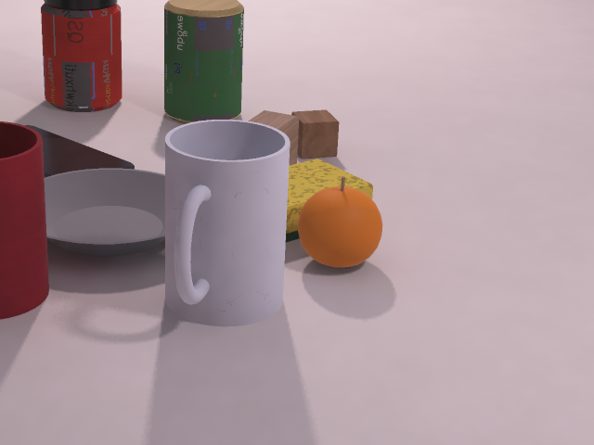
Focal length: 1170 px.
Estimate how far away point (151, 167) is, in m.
0.995
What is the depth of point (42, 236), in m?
0.749
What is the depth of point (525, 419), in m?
0.662
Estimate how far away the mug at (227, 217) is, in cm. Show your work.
True span ≈ 13.6 cm
Opposite edges: (227, 120), (227, 325)
Apparent span = 325 − 120 = 205 px
Depth = focal length × true span / apparent span = 1170 × 13.6 / 205 = 77.6 cm
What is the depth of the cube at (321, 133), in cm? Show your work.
True span ≈ 3.7 cm
Opposite edges: (297, 135), (338, 132)
Apparent span = √((338 − 297)² + (135 − 132)²) = 41 px
Depth = focal length × true span / apparent span = 1170 × 3.7 / 41 = 105.6 cm
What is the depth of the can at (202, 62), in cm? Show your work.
True span ≈ 7.2 cm
Opposite edges: (164, 62), (241, 62)
Apparent span = 241 − 164 = 77 px
Depth = focal length × true span / apparent span = 1170 × 7.2 / 77 = 109.4 cm
